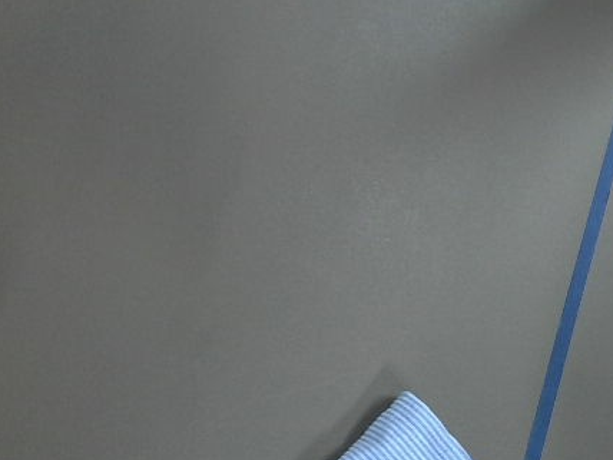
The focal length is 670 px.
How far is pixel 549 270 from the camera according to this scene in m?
0.332

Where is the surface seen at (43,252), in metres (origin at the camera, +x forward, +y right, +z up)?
(0.241, -0.095, -0.008)

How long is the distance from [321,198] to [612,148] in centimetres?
17.8

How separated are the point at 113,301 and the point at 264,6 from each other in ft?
0.458

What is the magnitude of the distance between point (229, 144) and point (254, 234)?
0.038m

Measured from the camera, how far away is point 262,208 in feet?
0.908

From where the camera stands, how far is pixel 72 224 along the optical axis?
24.7 cm

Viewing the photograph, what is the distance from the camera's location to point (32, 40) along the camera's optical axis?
25.0cm

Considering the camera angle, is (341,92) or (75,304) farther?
(341,92)

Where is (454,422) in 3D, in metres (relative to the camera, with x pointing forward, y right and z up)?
(0.300, 0.068, -0.088)

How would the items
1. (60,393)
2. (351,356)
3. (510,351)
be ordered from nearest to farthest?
(60,393), (351,356), (510,351)

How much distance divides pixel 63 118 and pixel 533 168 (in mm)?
223

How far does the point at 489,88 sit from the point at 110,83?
181 mm

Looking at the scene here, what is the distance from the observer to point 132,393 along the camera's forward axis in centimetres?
24.7

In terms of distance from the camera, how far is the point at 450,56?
0.325 meters

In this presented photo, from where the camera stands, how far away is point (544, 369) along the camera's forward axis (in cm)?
32.4

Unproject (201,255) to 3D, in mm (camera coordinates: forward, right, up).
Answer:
(264, -42, -10)

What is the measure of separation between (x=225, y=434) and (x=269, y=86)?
0.144 meters

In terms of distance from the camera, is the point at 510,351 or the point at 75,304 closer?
the point at 75,304

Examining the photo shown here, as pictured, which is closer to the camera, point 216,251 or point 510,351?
point 216,251

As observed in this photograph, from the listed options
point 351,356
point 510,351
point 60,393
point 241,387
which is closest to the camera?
point 60,393

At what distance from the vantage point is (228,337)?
0.264 meters

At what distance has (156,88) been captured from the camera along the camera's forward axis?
26.6 centimetres
